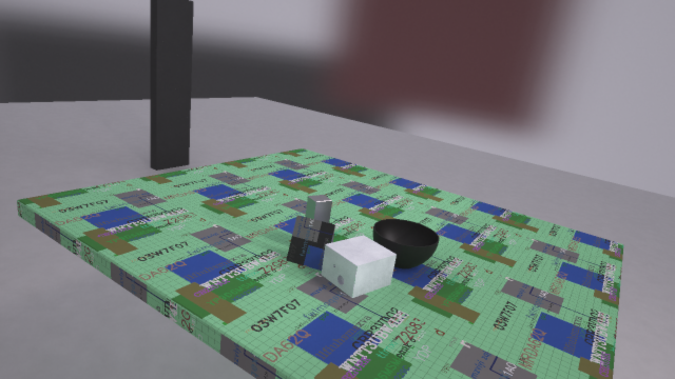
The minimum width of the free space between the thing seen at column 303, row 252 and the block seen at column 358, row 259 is 0.5 cm.
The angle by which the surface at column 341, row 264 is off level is 90 degrees.
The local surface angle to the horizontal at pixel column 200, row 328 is 90 degrees.
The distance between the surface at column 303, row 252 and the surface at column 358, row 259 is 9.7 cm.
